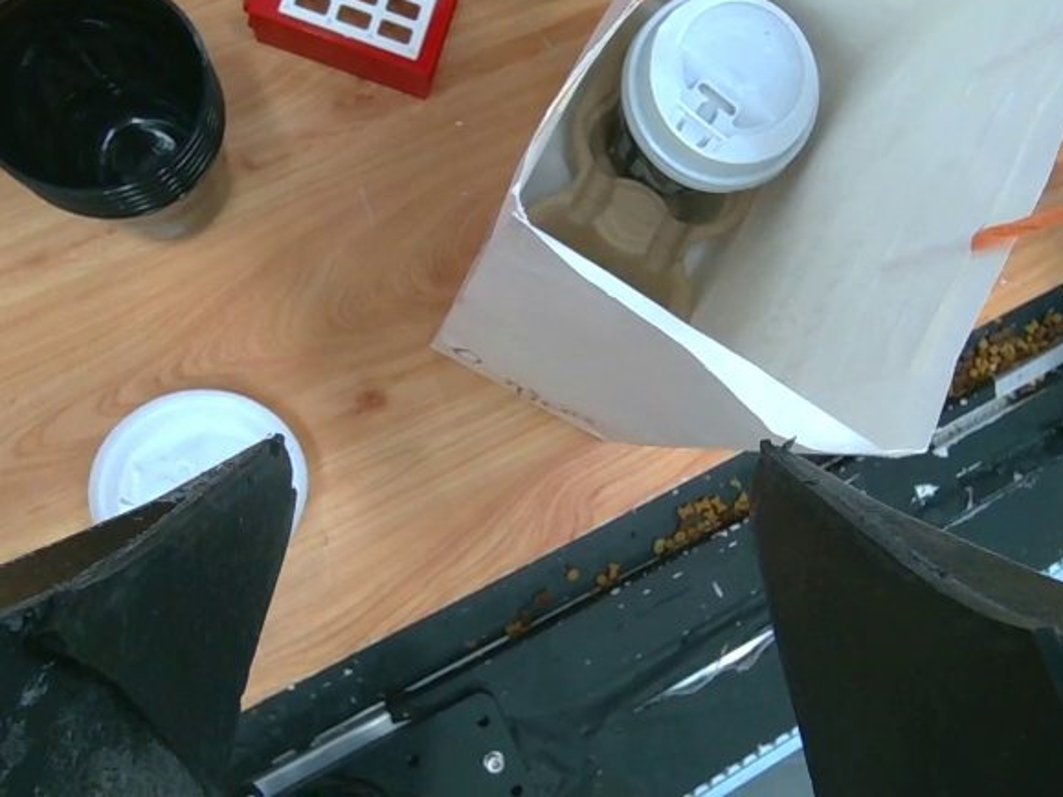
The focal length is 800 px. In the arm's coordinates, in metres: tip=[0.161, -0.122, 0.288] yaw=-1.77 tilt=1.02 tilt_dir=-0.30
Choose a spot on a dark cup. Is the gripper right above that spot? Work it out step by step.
Dark cup: at (83, 79)
Spot straight below the gripper: (433, 460)
Offset right in the picture ≈ -0.162 m
Offset up in the picture ≈ 0.163 m
Picture right, in the arm's axes = (cos(yaw), sin(yaw)) = (cos(-1.77), sin(-1.77)) = (-0.198, -0.980)
Picture up, in the arm's axes = (-sin(yaw), cos(yaw)) = (0.980, -0.198)
Move = offset right × picture right + offset up × picture up = -0.162 × (-0.198, -0.980) + 0.163 × (0.980, -0.198) = (0.192, 0.126) m
Target = tip + move = (0.161, -0.122) + (0.192, 0.126) = (0.353, 0.004) m
Distance to move = √(0.192² + 0.126²) = 0.230 m
Lined up (within 0.02 m)? 0.230 ≥ 0.02, so no
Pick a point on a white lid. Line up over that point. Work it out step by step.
White lid: at (722, 61)
Spot straight below the gripper: (433, 460)
Offset right in the picture ≈ 0.113 m
Offset up in the picture ≈ 0.173 m
Picture right, in the arm's axes = (cos(yaw), sin(yaw)) = (cos(-1.77), sin(-1.77)) = (-0.198, -0.980)
Picture up, in the arm's axes = (-sin(yaw), cos(yaw)) = (0.980, -0.198)
Move = offset right × picture right + offset up × picture up = 0.113 × (-0.198, -0.980) + 0.173 × (0.980, -0.198) = (0.147, -0.145) m
Target = tip + move = (0.161, -0.122) + (0.147, -0.145) = (0.308, -0.267) m
Distance to move = √(0.147² + (-0.145)²) = 0.206 m
Lined up before the move (within 0.02 m)? 0.206 ≥ 0.02, so no
